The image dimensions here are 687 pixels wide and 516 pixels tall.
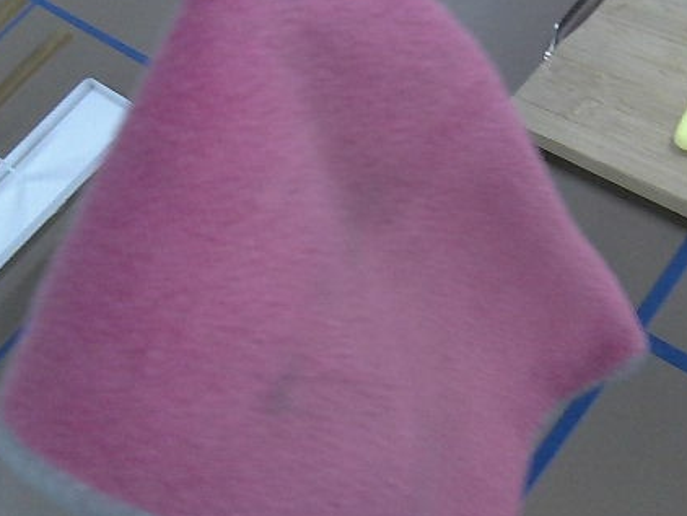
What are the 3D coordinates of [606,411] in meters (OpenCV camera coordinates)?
(0.147, 0.086, 0.418)

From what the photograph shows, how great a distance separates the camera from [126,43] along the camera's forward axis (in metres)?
0.796

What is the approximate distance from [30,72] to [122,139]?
0.786 meters

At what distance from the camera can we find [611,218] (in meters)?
0.477

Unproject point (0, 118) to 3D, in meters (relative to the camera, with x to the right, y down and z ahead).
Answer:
(-0.365, -0.150, 0.812)

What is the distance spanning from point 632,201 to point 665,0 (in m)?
0.166

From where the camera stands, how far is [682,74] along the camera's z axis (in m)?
0.494

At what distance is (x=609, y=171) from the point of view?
1.584 feet

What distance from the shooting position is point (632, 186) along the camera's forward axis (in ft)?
1.556

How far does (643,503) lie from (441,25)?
323mm

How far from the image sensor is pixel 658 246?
0.455 meters

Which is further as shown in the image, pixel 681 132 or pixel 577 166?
pixel 577 166

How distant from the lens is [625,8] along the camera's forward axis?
1.777ft

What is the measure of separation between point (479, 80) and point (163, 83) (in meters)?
0.066

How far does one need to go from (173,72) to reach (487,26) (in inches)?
20.45

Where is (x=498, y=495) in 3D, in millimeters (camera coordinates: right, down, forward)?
(39, 59, 188)

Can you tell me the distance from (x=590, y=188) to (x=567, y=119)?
0.053m

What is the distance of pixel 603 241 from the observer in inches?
18.55

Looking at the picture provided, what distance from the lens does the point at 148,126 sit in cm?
13.5
